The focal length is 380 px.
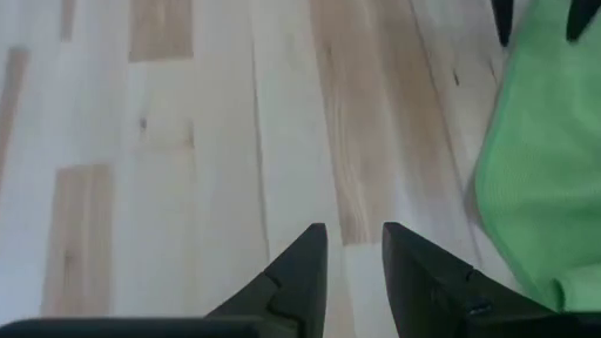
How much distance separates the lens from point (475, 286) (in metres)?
0.066

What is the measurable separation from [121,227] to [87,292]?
0.041 meters

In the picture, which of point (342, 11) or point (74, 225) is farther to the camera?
point (342, 11)

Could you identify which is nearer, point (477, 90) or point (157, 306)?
point (157, 306)

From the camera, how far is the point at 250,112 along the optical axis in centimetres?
26.2

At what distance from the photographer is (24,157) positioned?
25.9 cm

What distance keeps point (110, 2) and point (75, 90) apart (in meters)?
0.079

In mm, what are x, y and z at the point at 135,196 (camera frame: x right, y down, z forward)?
(-104, 17, 245)

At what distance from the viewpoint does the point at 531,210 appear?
227 millimetres

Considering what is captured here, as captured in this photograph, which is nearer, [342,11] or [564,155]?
[564,155]

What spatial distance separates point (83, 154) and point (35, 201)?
41mm

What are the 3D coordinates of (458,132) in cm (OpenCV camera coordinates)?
(10.5, -2.5, 24.9)

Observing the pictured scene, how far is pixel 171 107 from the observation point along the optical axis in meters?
0.266

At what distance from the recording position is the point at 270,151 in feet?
0.824

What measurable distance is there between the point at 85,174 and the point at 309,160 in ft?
0.480

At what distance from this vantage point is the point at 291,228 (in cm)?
23.3

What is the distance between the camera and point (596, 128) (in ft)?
0.791
